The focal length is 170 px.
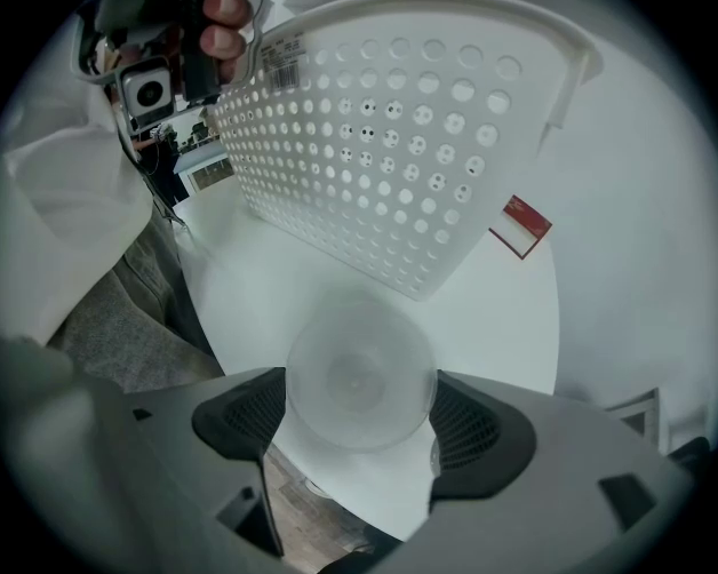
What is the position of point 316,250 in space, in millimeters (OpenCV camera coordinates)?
(-52, -44, 204)

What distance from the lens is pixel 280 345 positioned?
0.451ft

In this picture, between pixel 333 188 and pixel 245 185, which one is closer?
pixel 333 188

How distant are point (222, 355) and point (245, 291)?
0.070m

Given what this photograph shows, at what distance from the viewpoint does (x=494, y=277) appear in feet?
0.671

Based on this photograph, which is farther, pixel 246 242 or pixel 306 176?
pixel 246 242

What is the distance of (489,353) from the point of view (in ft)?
0.473

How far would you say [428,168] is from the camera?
7.8 centimetres

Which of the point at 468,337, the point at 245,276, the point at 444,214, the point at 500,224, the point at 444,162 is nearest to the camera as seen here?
the point at 444,162

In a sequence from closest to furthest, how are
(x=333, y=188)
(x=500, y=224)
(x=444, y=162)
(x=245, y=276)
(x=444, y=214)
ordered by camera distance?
1. (x=444, y=162)
2. (x=444, y=214)
3. (x=333, y=188)
4. (x=245, y=276)
5. (x=500, y=224)

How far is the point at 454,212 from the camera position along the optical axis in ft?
0.289

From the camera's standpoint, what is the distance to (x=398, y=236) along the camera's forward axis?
12.5 cm

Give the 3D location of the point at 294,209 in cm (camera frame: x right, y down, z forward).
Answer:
(-7.0, -8.5, 17.4)

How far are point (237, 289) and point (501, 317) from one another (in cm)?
30.1

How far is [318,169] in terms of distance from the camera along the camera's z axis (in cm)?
11.8

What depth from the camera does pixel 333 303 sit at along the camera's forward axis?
165 millimetres

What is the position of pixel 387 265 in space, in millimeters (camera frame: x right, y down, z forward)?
(26, -19, 156)

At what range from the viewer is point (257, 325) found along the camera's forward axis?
146 millimetres

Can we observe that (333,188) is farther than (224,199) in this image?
No

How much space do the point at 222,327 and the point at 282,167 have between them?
0.163 meters

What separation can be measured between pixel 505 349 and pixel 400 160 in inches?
7.92

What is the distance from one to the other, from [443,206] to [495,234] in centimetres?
27.8

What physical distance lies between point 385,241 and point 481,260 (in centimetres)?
17.9
